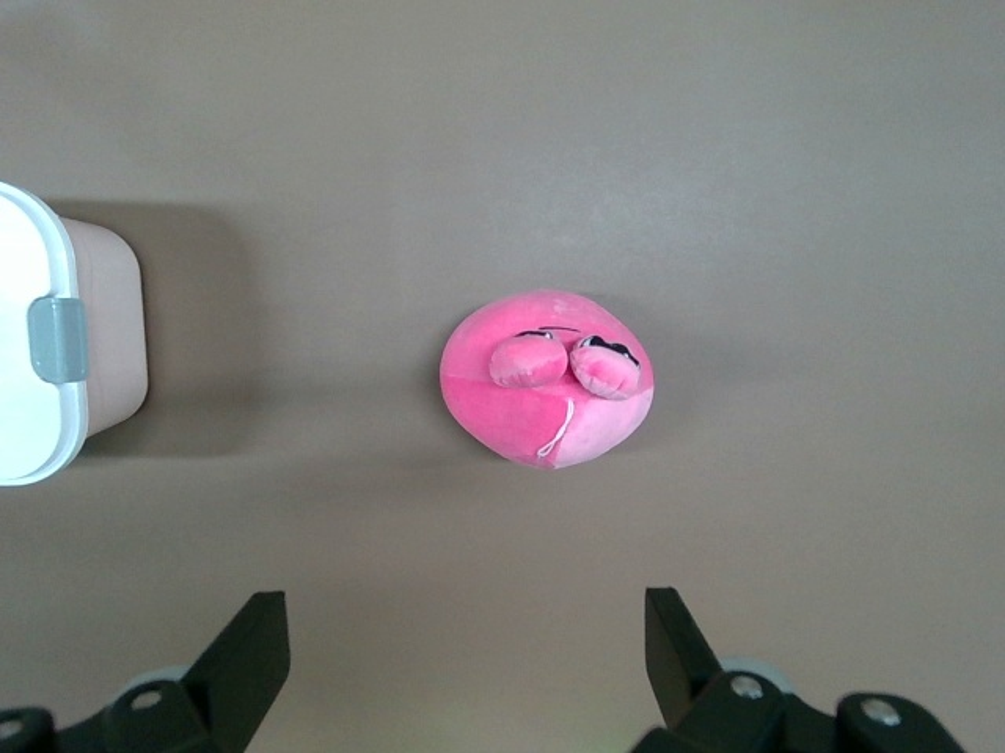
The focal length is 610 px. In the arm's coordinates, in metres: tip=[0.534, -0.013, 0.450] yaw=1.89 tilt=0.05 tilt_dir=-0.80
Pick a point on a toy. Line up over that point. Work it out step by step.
Toy: at (545, 377)
Where the gripper would land: (506, 400)
Offset right in the image ≈ 0.030 m
Offset up in the image ≈ 0.025 m
Image right, in the arm's axes = (cos(yaw), sin(yaw)) = (cos(1.89), sin(1.89)) = (-0.314, 0.949)
Image up, in the arm's axes = (-sin(yaw), cos(yaw)) = (-0.949, -0.314)
Move = offset right × image right + offset up × image up = 0.030 × (-0.314, 0.949) + 0.025 × (-0.949, -0.314) = (-0.033, 0.021) m
New position = tip + move = (0.534, -0.013) + (-0.033, 0.021) = (0.501, 0.008) m
Distance to move = √((-0.033)² + 0.021²) = 0.039 m
Lined up to begin with (within 0.02 m)? 0.039 ≥ 0.02, so no
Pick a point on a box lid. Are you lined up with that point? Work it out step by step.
Box lid: at (43, 328)
Where the gripper would land: (506, 400)
Offset right in the image ≈ -0.341 m
Offset up in the image ≈ 0.061 m
Image right, in the arm's axes = (cos(yaw), sin(yaw)) = (cos(1.89), sin(1.89)) = (-0.314, 0.949)
Image up, in the arm's axes = (-sin(yaw), cos(yaw)) = (-0.949, -0.314)
Move = offset right × image right + offset up × image up = -0.341 × (-0.314, 0.949) + 0.061 × (-0.949, -0.314) = (0.049, -0.343) m
New position = tip + move = (0.534, -0.013) + (0.049, -0.343) = (0.583, -0.356) m
Distance to move = √(0.049² + (-0.343)²) = 0.346 m
Lined up (within 0.02 m)? 0.346 ≥ 0.02, so no
